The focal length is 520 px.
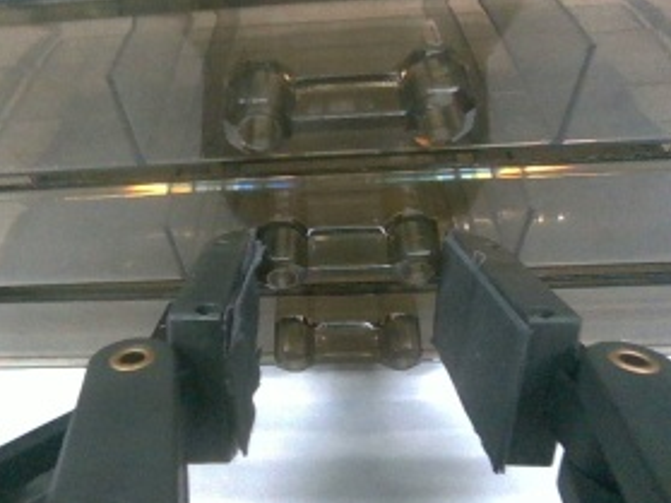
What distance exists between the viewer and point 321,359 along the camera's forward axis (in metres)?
0.132

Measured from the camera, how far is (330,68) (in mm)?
77

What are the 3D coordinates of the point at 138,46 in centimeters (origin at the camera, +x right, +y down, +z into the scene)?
(-2.9, -3.0, 7.4)

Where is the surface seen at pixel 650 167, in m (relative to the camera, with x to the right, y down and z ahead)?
(0.055, -0.015, 0.096)

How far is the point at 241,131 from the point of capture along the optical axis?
0.072 m

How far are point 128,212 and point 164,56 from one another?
1.41 inches

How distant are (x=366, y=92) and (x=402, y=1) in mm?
13

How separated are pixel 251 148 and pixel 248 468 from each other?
8.6 cm

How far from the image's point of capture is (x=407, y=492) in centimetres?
12.3

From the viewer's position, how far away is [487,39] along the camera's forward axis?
7.5 cm

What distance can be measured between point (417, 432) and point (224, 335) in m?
0.078

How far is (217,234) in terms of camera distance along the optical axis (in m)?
0.088

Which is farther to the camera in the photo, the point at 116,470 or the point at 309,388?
the point at 309,388

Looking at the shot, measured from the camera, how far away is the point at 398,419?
0.134 meters

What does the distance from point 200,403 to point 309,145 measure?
41mm

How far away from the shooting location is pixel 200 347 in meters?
0.070

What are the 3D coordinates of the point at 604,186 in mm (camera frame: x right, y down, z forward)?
(49, -12, 99)

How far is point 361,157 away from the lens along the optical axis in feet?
0.301

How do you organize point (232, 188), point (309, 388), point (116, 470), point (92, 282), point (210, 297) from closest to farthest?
point (116, 470) < point (210, 297) < point (232, 188) < point (92, 282) < point (309, 388)

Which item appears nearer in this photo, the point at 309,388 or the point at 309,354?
the point at 309,354

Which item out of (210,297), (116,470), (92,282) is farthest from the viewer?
(92,282)

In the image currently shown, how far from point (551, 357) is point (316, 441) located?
0.250 feet

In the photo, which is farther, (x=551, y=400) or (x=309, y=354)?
(x=309, y=354)
